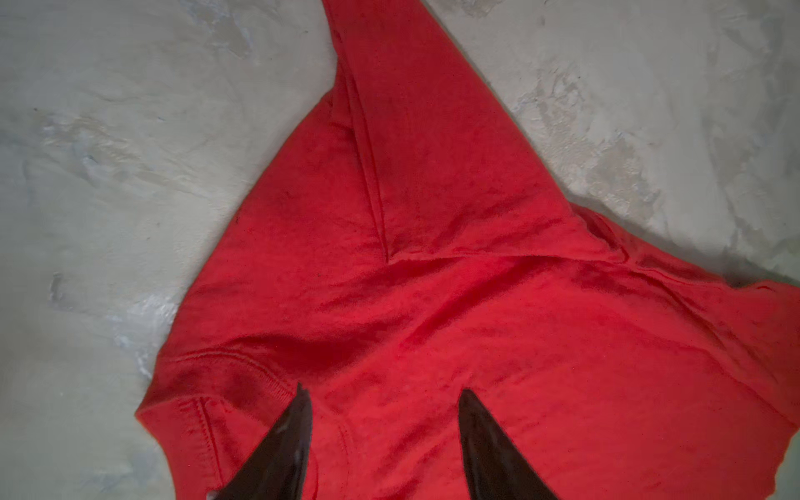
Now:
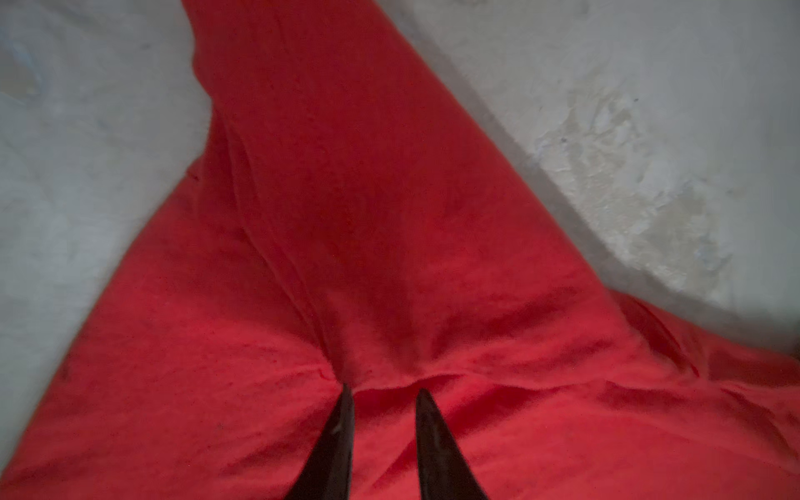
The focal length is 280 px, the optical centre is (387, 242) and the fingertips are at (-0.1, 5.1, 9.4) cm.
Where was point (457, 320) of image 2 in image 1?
[467, 208]
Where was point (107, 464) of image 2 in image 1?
[249, 291]
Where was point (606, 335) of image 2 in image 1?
[557, 215]
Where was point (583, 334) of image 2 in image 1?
[543, 214]
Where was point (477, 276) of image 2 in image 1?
[479, 176]
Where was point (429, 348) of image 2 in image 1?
[449, 228]
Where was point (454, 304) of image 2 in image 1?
[465, 197]
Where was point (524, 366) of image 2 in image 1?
[508, 237]
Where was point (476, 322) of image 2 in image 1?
[478, 209]
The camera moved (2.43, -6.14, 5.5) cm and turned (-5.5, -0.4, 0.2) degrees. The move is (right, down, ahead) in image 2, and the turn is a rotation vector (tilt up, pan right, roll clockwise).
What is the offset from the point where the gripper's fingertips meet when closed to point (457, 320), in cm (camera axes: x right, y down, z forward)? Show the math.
Match in image 1: (467, 208)
Lens distortion: small
Corrected for the turn = (467, 208) rotated by (5.5, 0.4, -0.2) degrees = (470, 180)
Parallax in y = 180 - 320 = -140 px
Pixels from centre = 180 - 242 = -62 px
Depth = (focal length * move down - pixels from centre * move ahead) / parallax = (280 * (-6.14) - (-62) * 5.5) / (-140) = (-1719.2 - (-341)) / (-140) = -1378.2 / (-140) = 9.8 cm
Right of the camera = (x - centre x) * depth / focal length = (457 - 387) * 9.8 / 280 = 2.5 cm
Down from the camera = (y - centre y) * depth / focal length = (320 - 242) * 9.8 / 280 = 2.7 cm
Offset = (right, down, depth) - fingertips = (2.5, 2.7, 9.8) - (-0.1, 5.1, 9.4) = (2.6, -2.4, 0.4) cm
Would closing now pinch that exact spot? no
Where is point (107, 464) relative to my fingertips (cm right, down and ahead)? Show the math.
Match in image 1: (249, 291)
Lens distortion: small
Corrected for the turn = (249, 291) rotated by (5.5, 0.4, -0.2) degrees = (253, 264)
Parallax in y = 264 - 464 = -200 px
Pixels from centre = 264 - 242 = 22 px
Depth = (focal length * move down - pixels from centre * move ahead) / parallax = (280 * (-6.14) - 22 * 5.5) / (-200) = (-1719.2 - 121) / (-200) = -1840.2 / (-200) = 9.2 cm
Right of the camera: about -9.2 cm
Down from the camera: about 6.9 cm
Offset = (right, down, depth) - fingertips = (-9.2, 6.9, 9.2) - (-0.1, 5.1, 9.4) = (-9.1, 1.8, -0.2) cm
Would closing now pinch that exact spot? no
